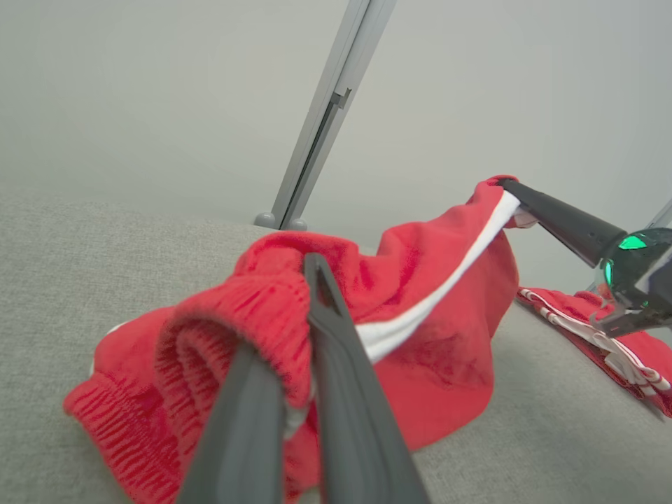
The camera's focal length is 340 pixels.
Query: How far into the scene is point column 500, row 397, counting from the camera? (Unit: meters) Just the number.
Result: 0.28
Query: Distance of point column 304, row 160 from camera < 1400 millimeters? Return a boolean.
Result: true
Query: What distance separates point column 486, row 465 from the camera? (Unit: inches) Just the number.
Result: 9
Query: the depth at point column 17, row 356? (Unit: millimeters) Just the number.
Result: 151
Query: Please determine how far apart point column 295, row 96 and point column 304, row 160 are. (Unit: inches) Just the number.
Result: 5
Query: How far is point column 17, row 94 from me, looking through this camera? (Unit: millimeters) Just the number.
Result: 438
